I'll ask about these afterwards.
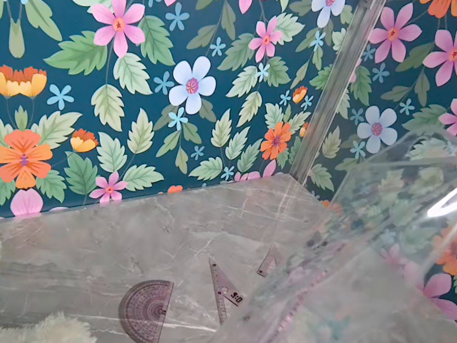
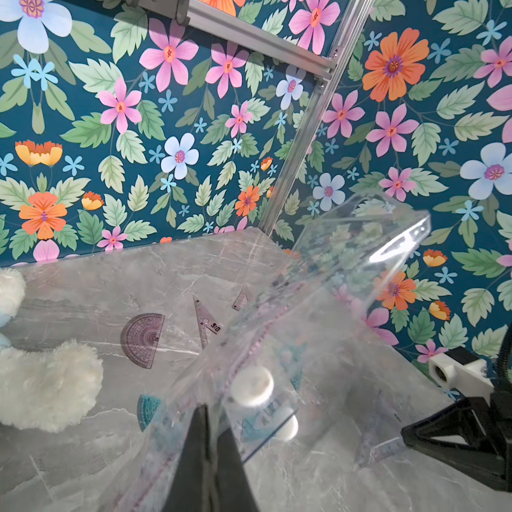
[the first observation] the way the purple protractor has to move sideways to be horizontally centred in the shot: right.
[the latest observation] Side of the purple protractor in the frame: left.
